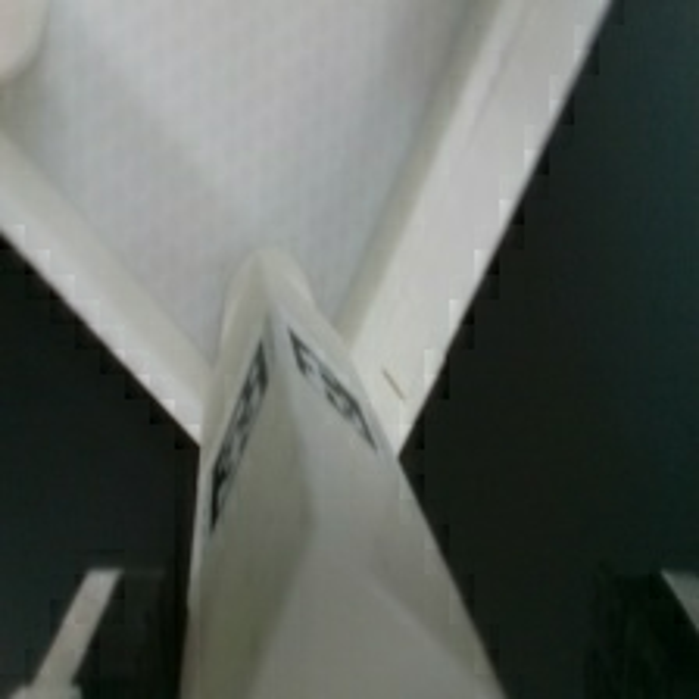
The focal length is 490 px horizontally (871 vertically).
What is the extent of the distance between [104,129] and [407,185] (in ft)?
0.33

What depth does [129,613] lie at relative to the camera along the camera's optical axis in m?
0.07

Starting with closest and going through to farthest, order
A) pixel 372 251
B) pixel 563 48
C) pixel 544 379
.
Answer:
pixel 563 48 < pixel 372 251 < pixel 544 379

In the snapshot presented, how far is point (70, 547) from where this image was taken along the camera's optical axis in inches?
7.17

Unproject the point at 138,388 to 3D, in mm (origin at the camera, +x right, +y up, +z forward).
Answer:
(-77, -9, 177)

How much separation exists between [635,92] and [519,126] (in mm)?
69

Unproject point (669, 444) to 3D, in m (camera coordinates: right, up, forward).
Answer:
(0.145, -0.026, 0.228)

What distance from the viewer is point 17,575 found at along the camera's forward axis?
0.18 m

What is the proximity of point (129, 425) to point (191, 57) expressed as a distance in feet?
0.25

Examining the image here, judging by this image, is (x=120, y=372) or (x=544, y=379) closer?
(x=120, y=372)

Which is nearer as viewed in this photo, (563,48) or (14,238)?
(14,238)

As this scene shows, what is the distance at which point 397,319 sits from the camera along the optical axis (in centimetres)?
16.3

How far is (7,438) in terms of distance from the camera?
172 millimetres

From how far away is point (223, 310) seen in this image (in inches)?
6.95

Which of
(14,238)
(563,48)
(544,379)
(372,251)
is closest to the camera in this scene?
(14,238)

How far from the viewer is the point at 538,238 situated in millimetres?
197

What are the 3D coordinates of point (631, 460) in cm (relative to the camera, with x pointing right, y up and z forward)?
(12.6, -3.0, 22.5)

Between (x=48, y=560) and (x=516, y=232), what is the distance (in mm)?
190

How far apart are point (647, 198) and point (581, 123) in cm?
3.8

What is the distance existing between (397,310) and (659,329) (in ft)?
0.43

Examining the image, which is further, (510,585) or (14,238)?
(510,585)

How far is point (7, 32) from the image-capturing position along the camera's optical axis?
0.420 ft

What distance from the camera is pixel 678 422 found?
22.7 centimetres
